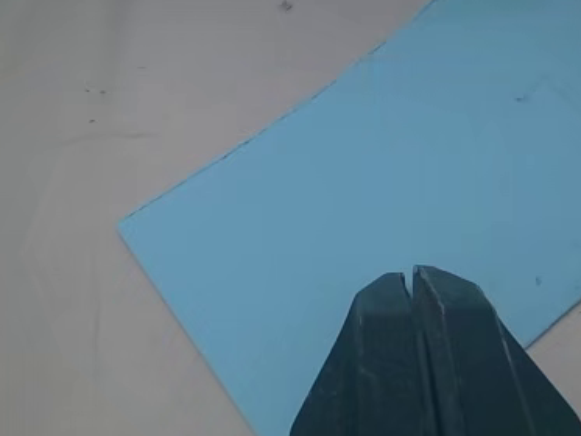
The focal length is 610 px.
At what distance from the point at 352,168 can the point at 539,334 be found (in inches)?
1.88

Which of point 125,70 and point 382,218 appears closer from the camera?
point 382,218

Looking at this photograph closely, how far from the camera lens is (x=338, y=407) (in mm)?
65

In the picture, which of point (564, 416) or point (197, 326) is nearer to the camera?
point (564, 416)

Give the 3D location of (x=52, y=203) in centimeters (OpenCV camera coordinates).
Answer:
(-5.1, -0.3, 13.7)

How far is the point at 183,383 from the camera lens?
4.18 inches

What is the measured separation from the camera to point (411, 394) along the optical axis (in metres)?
0.06

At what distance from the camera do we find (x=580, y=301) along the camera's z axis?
9.9 centimetres

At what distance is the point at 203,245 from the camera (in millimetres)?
119

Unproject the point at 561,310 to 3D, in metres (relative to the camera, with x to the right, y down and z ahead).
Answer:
(0.046, 0.016, 0.099)

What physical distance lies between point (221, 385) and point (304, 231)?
0.03 meters

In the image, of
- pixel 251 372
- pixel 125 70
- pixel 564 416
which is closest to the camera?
pixel 564 416

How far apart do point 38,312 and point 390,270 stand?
2.66 inches

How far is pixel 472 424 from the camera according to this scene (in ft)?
0.19

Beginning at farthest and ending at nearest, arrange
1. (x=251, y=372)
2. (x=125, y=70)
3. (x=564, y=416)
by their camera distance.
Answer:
(x=125, y=70)
(x=251, y=372)
(x=564, y=416)

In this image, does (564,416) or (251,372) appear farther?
(251,372)

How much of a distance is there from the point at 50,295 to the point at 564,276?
96 millimetres

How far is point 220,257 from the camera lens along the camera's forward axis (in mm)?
117

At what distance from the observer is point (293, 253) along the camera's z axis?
4.48 inches

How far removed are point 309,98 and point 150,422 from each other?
75mm

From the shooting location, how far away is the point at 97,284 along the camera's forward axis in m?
0.12

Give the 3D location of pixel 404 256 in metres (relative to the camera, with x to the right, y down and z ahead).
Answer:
(0.021, 0.007, 0.108)
